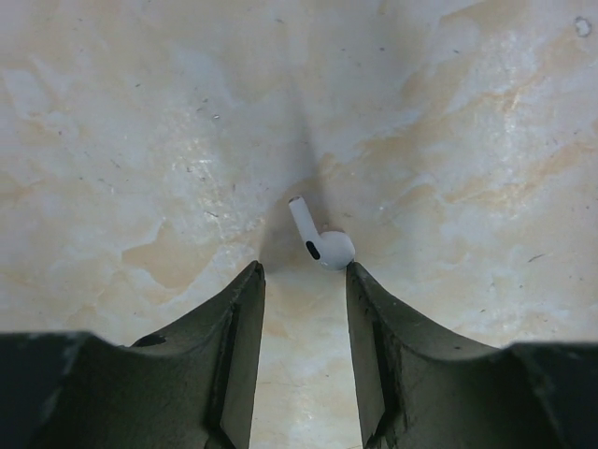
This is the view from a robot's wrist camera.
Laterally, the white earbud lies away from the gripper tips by 0.4 in right.
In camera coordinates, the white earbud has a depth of 5.7 in.
